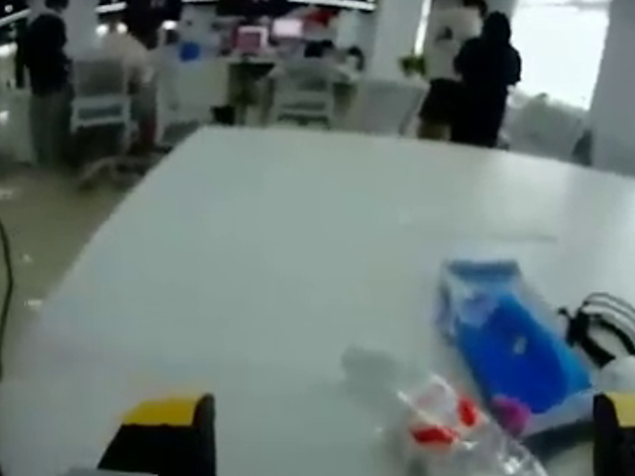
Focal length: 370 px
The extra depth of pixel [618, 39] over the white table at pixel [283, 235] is five feet.
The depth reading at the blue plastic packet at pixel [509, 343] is one foot.
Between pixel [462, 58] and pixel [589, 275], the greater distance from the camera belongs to pixel [462, 58].
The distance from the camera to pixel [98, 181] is eight feet.
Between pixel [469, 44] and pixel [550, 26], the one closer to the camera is pixel [469, 44].
